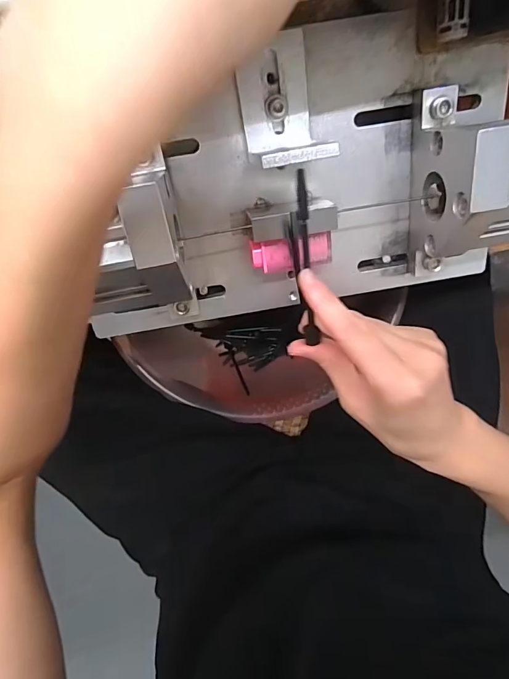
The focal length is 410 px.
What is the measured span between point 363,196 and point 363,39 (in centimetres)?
8.2

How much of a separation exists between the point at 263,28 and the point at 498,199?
155 mm

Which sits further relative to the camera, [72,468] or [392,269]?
[72,468]

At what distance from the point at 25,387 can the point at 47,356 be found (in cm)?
1.8

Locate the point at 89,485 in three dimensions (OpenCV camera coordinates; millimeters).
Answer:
(-184, 162, 459)

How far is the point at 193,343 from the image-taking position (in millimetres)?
815

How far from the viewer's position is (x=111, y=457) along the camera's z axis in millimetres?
485

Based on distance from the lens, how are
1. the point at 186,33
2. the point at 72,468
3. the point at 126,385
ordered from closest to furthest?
the point at 186,33, the point at 72,468, the point at 126,385

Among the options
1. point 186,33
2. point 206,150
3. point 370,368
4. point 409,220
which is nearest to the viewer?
point 186,33

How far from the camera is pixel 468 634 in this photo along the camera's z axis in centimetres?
26.1

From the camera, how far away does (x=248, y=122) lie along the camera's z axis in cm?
22.9

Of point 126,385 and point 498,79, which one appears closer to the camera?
point 498,79

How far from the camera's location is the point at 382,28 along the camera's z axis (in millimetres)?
221

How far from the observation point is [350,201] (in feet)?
0.858

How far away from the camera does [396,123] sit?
0.798ft

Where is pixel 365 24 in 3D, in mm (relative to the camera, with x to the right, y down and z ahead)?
(59, -168, 220)

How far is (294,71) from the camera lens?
22.1cm

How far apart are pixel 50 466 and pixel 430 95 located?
45.5 cm

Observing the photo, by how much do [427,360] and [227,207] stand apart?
148mm

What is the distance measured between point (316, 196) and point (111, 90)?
190 mm

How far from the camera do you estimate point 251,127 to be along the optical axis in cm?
23.1

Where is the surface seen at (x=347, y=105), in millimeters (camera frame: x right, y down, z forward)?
(53, -134, 236)

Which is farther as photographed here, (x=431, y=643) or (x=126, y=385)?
(x=126, y=385)
